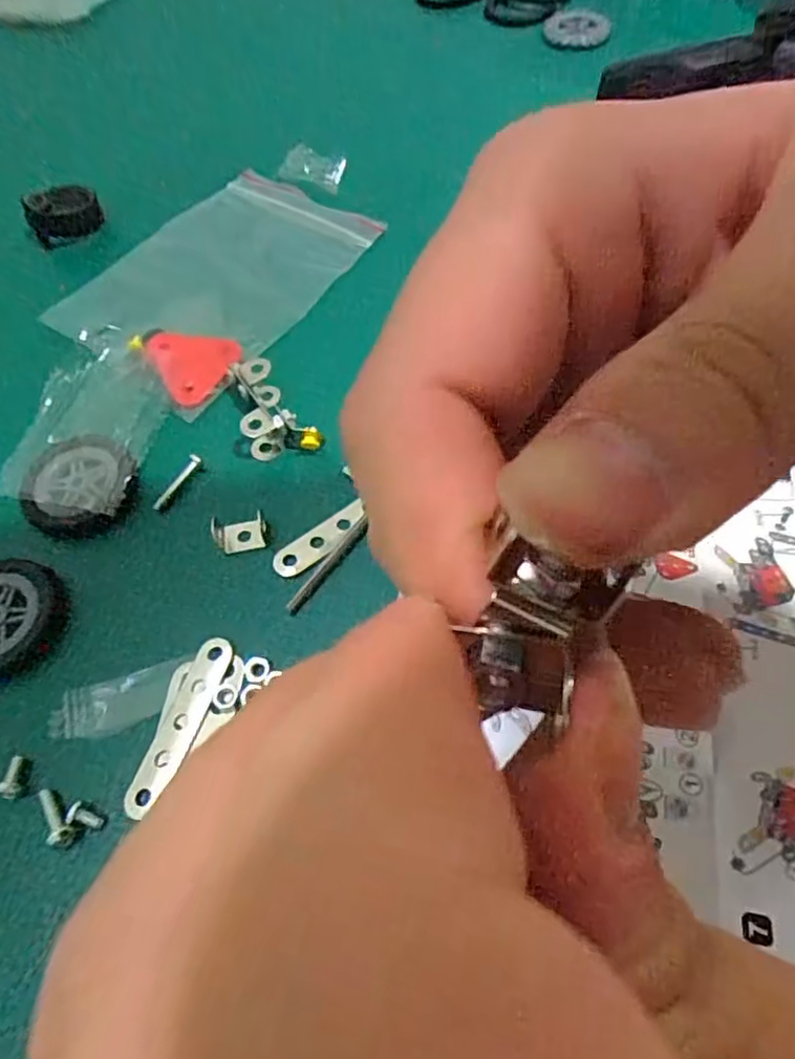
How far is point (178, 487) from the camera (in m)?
0.210
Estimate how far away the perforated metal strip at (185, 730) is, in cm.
17.4
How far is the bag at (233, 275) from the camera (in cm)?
25.8
